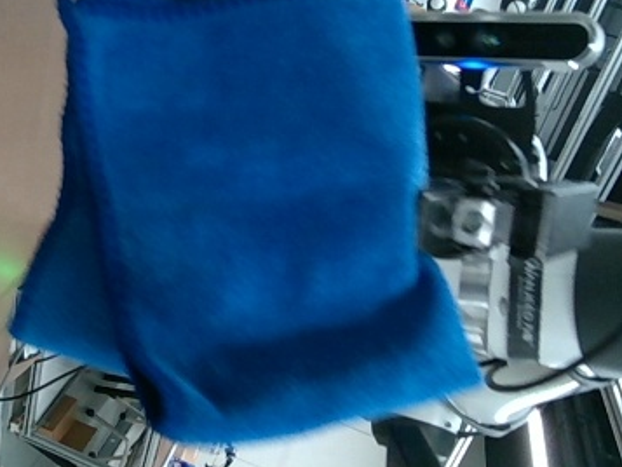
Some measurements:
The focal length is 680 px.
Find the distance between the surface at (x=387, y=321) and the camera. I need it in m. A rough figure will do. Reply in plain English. The distance from the camera to the surface at (x=387, y=321) is 0.16 metres.
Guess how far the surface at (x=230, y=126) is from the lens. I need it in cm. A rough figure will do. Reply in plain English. Looking through the camera, the surface at (x=230, y=126) is about 15 centimetres away.
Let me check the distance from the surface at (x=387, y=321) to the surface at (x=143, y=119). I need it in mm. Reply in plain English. Straight-line distance, the surface at (x=387, y=321) to the surface at (x=143, y=119): 71 millimetres.
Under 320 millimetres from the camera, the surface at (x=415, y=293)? yes
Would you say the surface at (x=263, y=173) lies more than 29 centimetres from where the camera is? no
